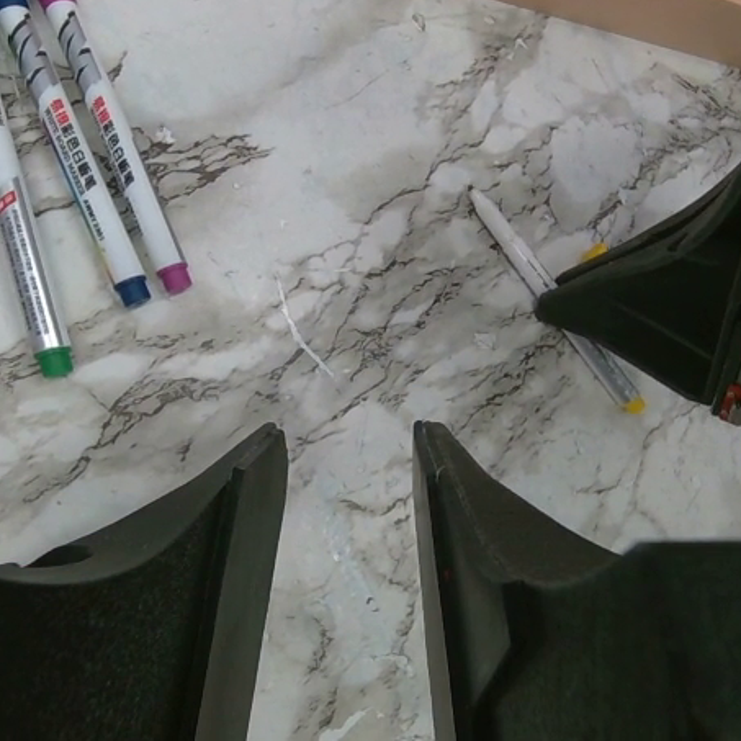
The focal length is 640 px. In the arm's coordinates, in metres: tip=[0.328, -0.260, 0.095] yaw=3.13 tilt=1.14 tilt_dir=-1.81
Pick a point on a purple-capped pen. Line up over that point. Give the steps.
Purple-capped pen: pixel (123, 148)
Spot straight below the gripper: (251, 455)
Gap right in the image: about -0.050 m
Gap up in the image: about 0.096 m
Image right, in the arm's axes = (cos(yaw), sin(yaw)) = (cos(3.13), sin(3.13)) = (-1.000, 0.012)
Image up, in the arm's axes = (-sin(yaw), cos(yaw)) = (-0.012, -1.000)
Move = gap right * image right + gap up * image up = -0.050 * (-1.000, 0.012) + 0.096 * (-0.012, -1.000) = (0.049, -0.097) m
New position = tip + move = (0.328, -0.260) + (0.049, -0.097) = (0.377, -0.357) m
Distance to move = sqrt(0.049^2 + (-0.097)^2) = 0.109 m
Already lined up (within 0.02 m)? 0.109 >= 0.02, so no
